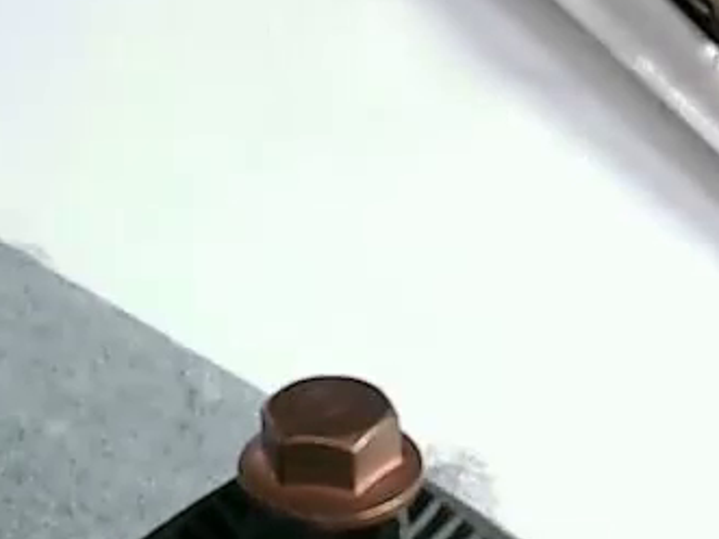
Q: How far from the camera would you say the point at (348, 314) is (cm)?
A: 49.5 centimetres
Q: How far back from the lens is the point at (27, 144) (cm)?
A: 43.2 centimetres
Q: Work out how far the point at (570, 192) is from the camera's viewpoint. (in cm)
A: 48.6 centimetres
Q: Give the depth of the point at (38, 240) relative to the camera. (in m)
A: 0.451 metres
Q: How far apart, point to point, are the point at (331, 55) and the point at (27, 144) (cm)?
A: 13.9 centimetres
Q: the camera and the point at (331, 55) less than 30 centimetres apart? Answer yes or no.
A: no
